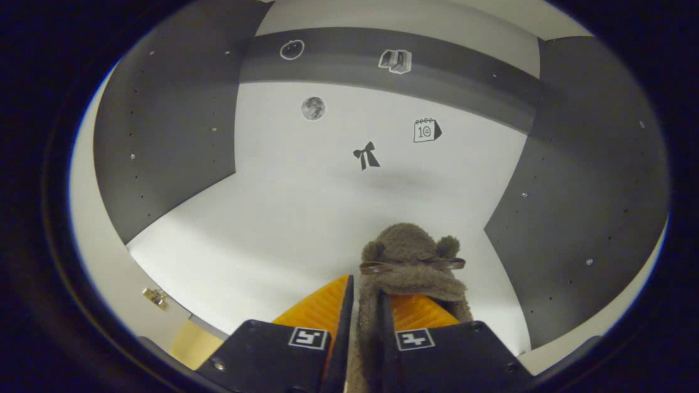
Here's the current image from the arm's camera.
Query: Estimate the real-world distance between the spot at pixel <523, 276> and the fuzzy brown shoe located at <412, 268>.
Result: approx. 7.3 inches
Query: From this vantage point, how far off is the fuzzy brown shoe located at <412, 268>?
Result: approx. 4.5 inches
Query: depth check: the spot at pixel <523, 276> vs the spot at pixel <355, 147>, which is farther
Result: the spot at pixel <355, 147>
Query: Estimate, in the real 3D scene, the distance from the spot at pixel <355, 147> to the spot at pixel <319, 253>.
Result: approx. 7.1 inches
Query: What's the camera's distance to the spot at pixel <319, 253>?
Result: approx. 8.8 inches
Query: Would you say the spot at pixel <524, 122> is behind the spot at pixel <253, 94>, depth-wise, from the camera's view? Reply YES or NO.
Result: NO
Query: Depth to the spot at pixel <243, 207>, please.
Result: approx. 11.1 inches
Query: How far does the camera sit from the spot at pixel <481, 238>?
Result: approx. 11.1 inches
